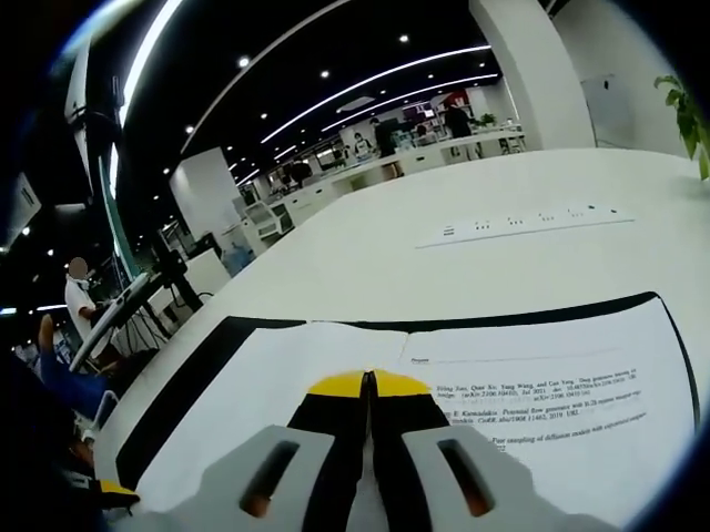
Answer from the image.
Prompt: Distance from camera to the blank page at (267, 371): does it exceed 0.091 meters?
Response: yep

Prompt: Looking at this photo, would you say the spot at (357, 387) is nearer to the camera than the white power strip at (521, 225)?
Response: yep

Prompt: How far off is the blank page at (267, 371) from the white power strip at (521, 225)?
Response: 0.287 meters

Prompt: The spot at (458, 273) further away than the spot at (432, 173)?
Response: nope

